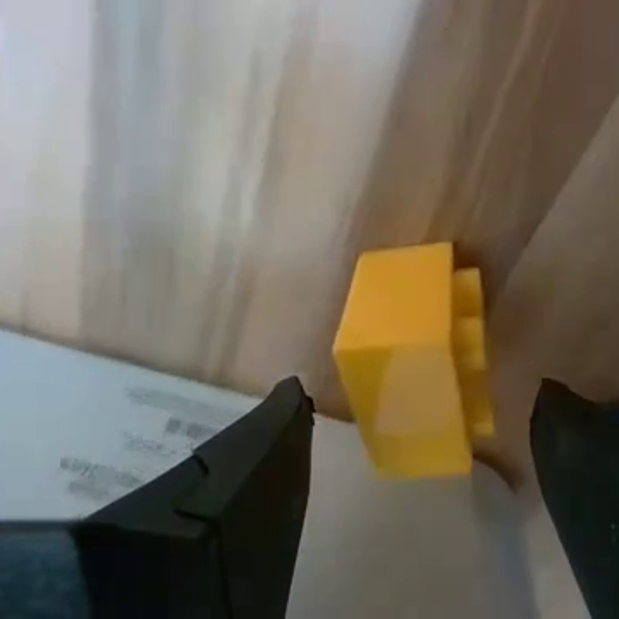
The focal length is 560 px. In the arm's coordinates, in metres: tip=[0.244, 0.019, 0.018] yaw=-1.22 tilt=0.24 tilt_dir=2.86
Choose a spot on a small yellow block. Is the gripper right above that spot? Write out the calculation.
Small yellow block: at (411, 358)
Spot straight below the gripper: (419, 411)
Gap right in the picture ≈ -0.001 m
Gap up in the picture ≈ 0.018 m
Picture right, in the arm's axes = (cos(yaw), sin(yaw)) = (cos(-1.22), sin(-1.22)) = (0.344, -0.939)
Picture up, in the arm's axes = (-sin(yaw), cos(yaw)) = (0.939, 0.344)
Move = gap right * picture right + gap up * picture up = -0.001 * (0.344, -0.939) + 0.018 * (0.939, 0.344) = (0.017, 0.007) m
Goal = tip + move = (0.244, 0.019) + (0.017, 0.007) = (0.261, 0.026) m
Length of the move = sqrt(0.017^2 + 0.007^2) = 0.018 m
Lined up (within 0.02 m)? 0.018 < 0.02, so yes
